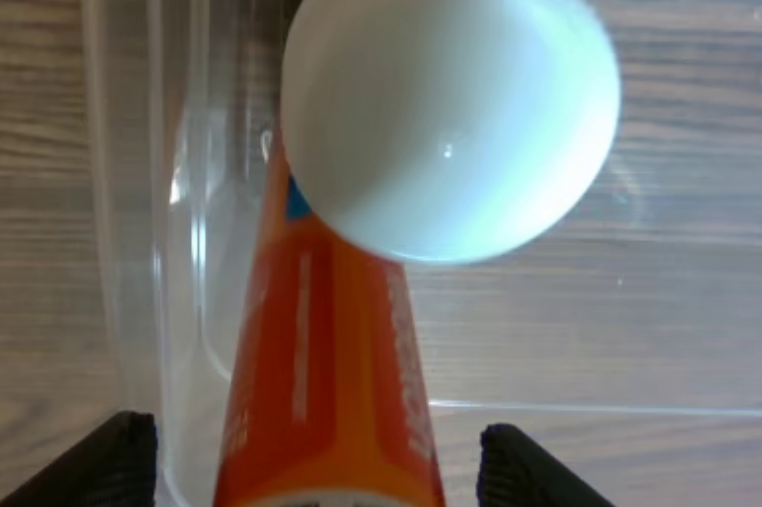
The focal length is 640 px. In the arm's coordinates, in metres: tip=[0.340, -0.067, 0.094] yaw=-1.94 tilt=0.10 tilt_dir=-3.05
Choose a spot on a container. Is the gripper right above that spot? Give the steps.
Container: pixel (699, 338)
Going straight down, the gripper lands at: (297, 152)
Offset right in the image ≈ 0.144 m
Offset up in the image ≈ -0.075 m
Image right, in the arm's axes = (cos(yaw), sin(yaw)) = (cos(-1.94), sin(-1.94)) = (-0.361, -0.933)
Image up, in the arm's axes = (-sin(yaw), cos(yaw)) = (0.933, -0.361)
Move = offset right × image right + offset up × image up = 0.144 × (-0.361, -0.933) + (-0.075) × (0.933, -0.361) = (-0.122, -0.107) m
New position = tip + move = (0.340, -0.067) + (-0.122, -0.107) = (0.218, -0.174) m
Length of the move = √((-0.122)² + (-0.107)²) = 0.162 m
Lined up (within 0.02 m)? 0.162 ≥ 0.02, so no
